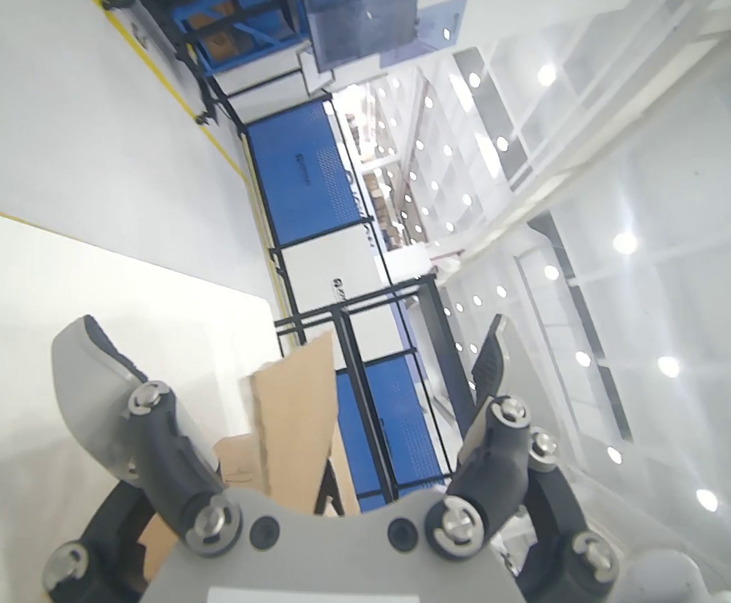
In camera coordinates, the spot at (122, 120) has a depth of 1.39 m.
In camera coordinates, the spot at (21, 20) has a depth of 0.89 m.
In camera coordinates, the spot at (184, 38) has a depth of 1.97 m.
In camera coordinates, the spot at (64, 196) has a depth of 0.96 m.
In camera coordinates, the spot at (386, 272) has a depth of 3.34 m.
